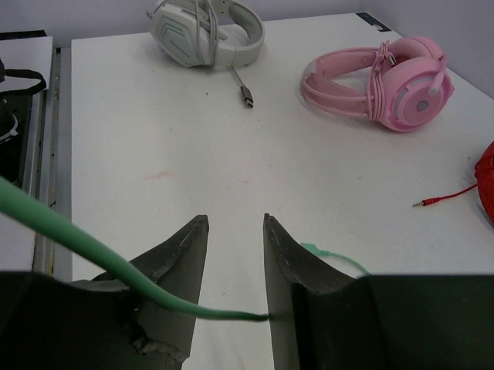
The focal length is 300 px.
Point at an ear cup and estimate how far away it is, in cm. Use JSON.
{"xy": [412, 107], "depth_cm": 41.3}
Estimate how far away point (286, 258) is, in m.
0.09
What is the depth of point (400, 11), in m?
0.68
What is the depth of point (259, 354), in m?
0.26
